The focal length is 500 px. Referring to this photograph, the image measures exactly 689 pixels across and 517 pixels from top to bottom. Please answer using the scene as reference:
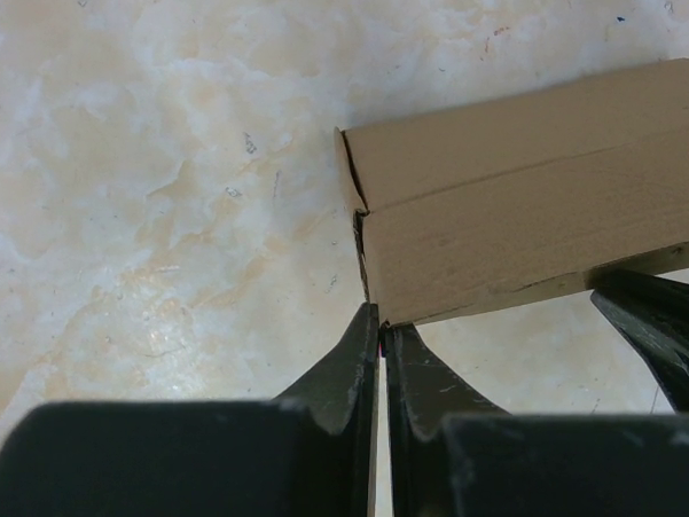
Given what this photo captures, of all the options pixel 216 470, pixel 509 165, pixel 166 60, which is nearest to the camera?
pixel 216 470

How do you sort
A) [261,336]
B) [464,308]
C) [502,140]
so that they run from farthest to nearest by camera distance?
[261,336]
[502,140]
[464,308]

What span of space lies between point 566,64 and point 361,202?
0.518ft

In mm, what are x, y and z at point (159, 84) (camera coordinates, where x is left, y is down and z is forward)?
(88, -84, 244)

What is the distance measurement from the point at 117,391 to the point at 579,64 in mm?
296

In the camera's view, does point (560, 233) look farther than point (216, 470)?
Yes

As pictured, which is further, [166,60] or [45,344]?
[45,344]

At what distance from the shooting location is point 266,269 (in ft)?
0.857

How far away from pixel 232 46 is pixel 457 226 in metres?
0.164

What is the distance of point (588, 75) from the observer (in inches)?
9.50

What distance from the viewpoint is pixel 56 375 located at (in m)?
0.272

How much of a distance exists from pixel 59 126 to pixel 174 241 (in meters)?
0.076

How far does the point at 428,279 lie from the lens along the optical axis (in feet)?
0.414

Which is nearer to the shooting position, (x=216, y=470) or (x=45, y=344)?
(x=216, y=470)

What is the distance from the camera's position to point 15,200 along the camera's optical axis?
0.834 ft

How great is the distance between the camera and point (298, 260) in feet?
0.854

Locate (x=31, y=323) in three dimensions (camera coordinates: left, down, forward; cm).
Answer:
(16.1, 3.4, 26.7)

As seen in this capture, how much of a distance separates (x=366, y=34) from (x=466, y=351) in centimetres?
17.3

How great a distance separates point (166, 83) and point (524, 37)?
0.580ft

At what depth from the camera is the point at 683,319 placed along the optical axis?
140mm

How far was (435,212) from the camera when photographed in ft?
0.463

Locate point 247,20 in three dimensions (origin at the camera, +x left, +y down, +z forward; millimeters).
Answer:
(46, -114, 238)

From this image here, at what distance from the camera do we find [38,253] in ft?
0.851
